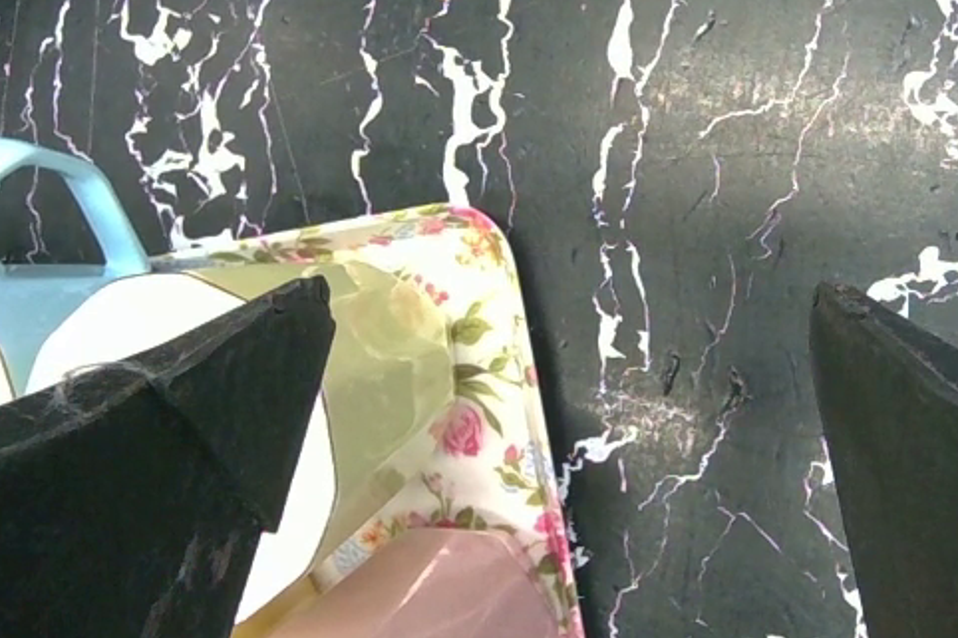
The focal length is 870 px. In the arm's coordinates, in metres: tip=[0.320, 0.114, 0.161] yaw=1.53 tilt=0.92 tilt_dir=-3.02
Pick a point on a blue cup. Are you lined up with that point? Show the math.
Blue cup: at (32, 211)
Where the gripper would land if it went straight down: (670, 261)
Gap right in the picture ≈ -0.253 m
Gap up in the picture ≈ 0.019 m
Picture right, in the arm's axes = (cos(yaw), sin(yaw)) = (cos(1.53), sin(1.53)) = (0.041, 0.999)
Picture up, in the arm's axes = (-sin(yaw), cos(yaw)) = (-0.999, 0.041)
Move = gap right * picture right + gap up * picture up = -0.253 * (0.041, 0.999) + 0.019 * (-0.999, 0.041) = (-0.029, -0.252) m
New position = tip + move = (0.320, 0.114) + (-0.029, -0.252) = (0.291, -0.138) m
Length of the move = sqrt((-0.029)^2 + (-0.252)^2) = 0.254 m
Lined up (within 0.02 m)? 0.254 >= 0.02, so no
